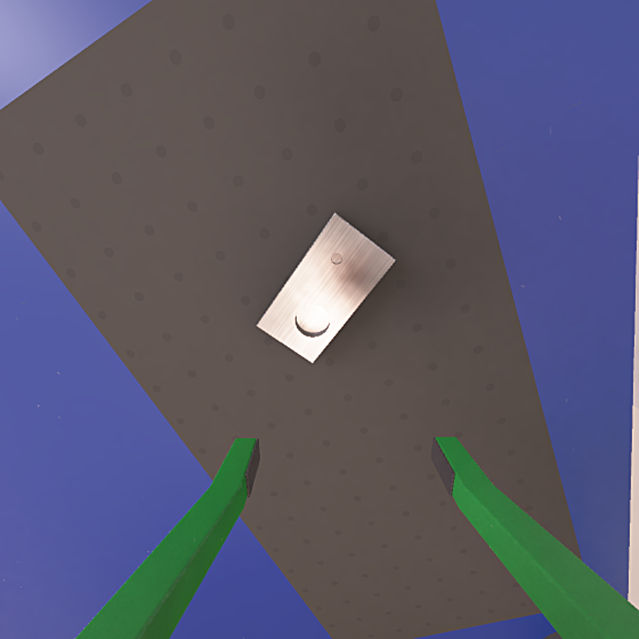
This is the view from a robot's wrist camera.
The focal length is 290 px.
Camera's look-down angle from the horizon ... 70°
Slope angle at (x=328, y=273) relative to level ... 0°
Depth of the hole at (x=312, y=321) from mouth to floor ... 0.3 inches
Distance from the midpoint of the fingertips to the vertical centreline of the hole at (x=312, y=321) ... 1.4 inches
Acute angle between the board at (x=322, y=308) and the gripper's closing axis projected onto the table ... 53°
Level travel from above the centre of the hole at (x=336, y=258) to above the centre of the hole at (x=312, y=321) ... 1.7 inches
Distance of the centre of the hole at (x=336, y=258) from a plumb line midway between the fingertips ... 2.8 inches
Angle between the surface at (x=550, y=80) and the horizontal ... 0°
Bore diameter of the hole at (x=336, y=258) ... 0.3 inches
